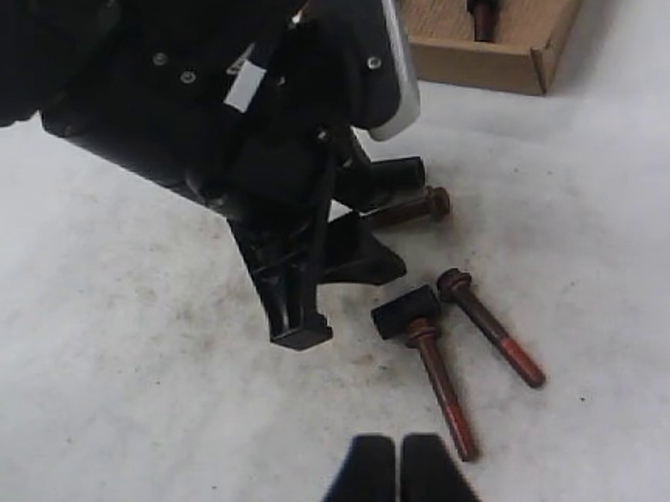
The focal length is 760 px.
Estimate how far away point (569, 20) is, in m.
0.43
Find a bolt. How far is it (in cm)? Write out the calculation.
Location: (455, 282)
Edge pixels: (443, 274), (545, 376)
Size in the image = sqrt((545 - 443)^2 + (376 - 274)^2) = 144 px
Actual size: about 7.3 cm
Distance from the camera = focal length * actual size / size in the image = 760 * 7.3 / 144 = 38.5 cm
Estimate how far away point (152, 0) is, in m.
0.23
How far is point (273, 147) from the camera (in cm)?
29.2
